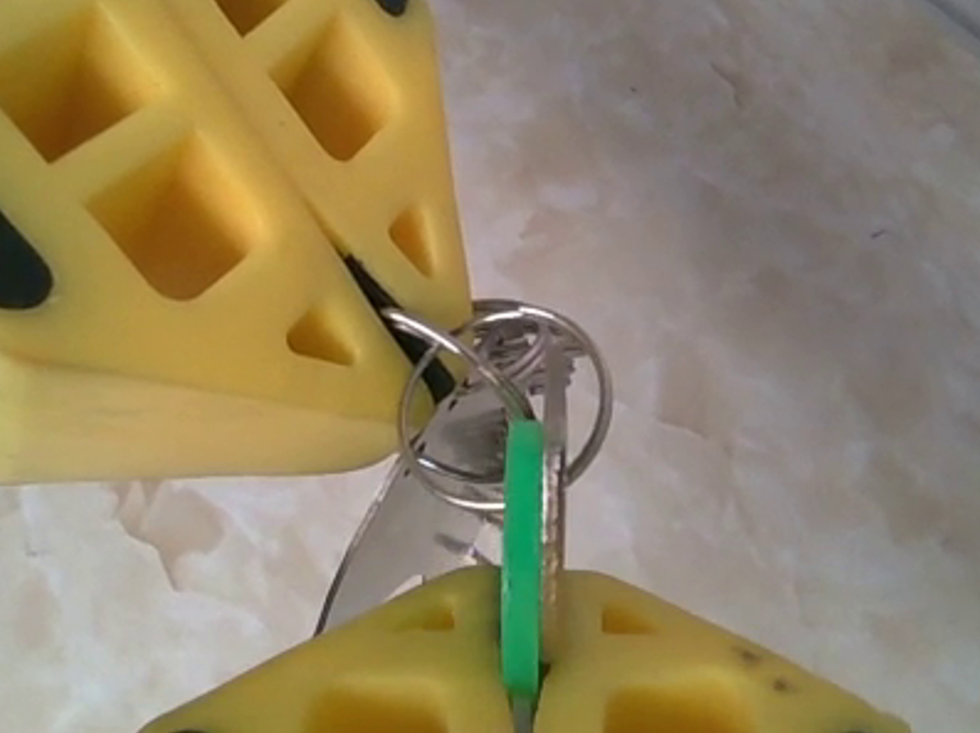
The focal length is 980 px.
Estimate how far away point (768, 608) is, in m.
0.35
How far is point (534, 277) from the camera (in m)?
0.40
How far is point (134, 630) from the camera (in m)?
0.32
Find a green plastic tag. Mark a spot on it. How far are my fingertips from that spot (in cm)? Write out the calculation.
Where the fingertips would meet: at (530, 626), depth: about 9.3 cm
Green plastic tag: at (527, 435), depth: about 7.3 cm
Forward = object depth - fingertip depth = 7.3 - 9.3 = -2.0 cm
Right of the fingertips: about 0.0 cm
Down from the fingertips: about -2.2 cm
Straight-line distance = sqrt(forward^2 + right^2 + down^2) = sqrt((-2.0)^2 + 0.0^2 + (-2.2)^2) = 3.0 cm
